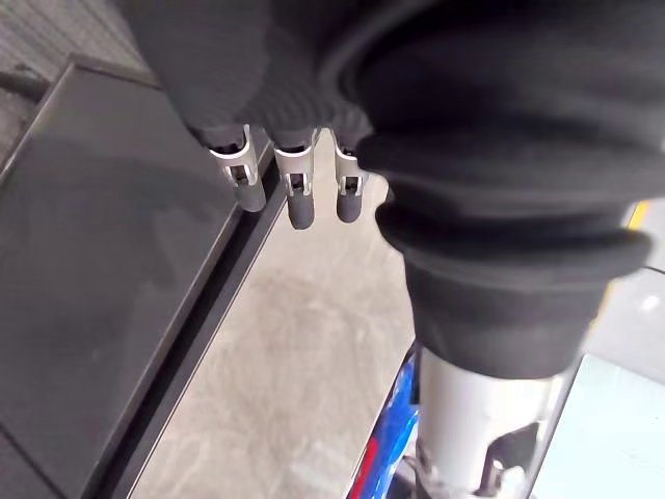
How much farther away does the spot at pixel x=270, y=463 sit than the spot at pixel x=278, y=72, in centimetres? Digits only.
14.7
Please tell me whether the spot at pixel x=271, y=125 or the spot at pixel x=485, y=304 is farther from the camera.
spot at pixel x=271, y=125
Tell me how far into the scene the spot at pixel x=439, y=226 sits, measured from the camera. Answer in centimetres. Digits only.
5.8
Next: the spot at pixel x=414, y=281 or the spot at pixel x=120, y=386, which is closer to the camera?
spot at pixel x=414, y=281
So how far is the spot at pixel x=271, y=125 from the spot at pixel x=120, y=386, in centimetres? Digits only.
26.8
